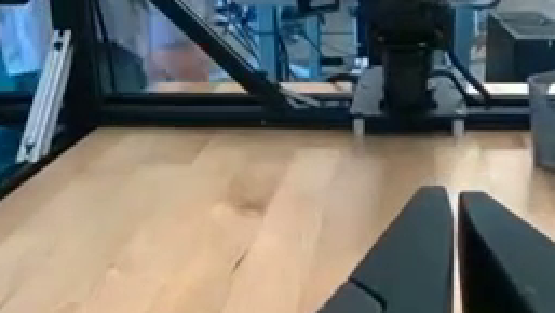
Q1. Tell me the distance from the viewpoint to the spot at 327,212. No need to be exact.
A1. 574 millimeters.

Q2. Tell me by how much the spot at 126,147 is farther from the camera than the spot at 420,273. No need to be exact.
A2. 668 millimeters.

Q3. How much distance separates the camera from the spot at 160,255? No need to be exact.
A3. 532 millimeters.

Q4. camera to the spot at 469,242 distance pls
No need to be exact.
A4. 87 millimeters.

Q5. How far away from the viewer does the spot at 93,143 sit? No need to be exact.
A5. 763 millimeters.

